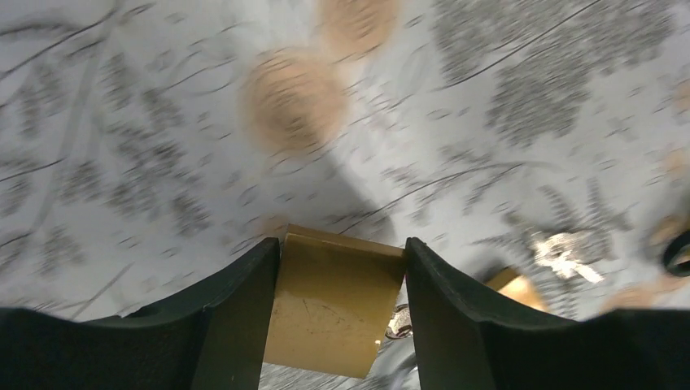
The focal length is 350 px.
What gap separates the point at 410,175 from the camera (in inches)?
6.05

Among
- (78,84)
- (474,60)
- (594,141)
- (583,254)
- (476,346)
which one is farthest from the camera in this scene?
(583,254)

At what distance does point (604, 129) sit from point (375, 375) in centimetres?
17.2

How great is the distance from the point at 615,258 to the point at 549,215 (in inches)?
2.44

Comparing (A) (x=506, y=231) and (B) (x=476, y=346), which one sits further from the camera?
(A) (x=506, y=231)

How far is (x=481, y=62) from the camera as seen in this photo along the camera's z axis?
0.14 meters

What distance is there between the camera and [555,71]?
15.1cm

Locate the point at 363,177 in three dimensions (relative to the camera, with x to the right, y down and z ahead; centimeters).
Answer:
(0.7, -0.9, 14.9)

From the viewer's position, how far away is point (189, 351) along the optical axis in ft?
0.21

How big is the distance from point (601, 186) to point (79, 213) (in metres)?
0.24

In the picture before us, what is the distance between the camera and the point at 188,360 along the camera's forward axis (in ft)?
0.21

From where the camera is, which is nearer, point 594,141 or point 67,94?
point 67,94

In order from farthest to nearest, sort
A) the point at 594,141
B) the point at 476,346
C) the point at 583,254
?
1. the point at 583,254
2. the point at 594,141
3. the point at 476,346

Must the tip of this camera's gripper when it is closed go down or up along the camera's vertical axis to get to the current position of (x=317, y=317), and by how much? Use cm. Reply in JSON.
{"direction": "down", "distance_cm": 2.8}

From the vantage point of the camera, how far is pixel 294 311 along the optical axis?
0.448ft

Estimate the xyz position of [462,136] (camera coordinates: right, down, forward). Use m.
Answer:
(0.050, -0.027, 0.152)

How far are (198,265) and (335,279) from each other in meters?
0.06

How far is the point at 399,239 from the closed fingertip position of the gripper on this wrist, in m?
0.03

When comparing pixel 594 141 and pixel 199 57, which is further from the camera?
pixel 594 141

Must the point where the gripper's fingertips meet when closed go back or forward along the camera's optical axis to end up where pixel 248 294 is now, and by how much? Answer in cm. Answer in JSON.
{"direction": "back", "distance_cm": 4.9}

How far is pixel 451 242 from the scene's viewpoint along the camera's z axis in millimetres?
171

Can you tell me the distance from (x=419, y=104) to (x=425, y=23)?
0.03m

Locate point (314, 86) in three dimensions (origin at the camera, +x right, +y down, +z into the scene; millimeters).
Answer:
(-12, -42, 132)

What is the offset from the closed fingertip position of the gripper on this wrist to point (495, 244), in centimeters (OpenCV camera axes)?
(7.8, 0.4, 2.8)

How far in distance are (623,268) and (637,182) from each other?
56mm

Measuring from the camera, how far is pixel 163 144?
12.8 centimetres

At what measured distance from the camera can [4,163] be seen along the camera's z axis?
0.12m
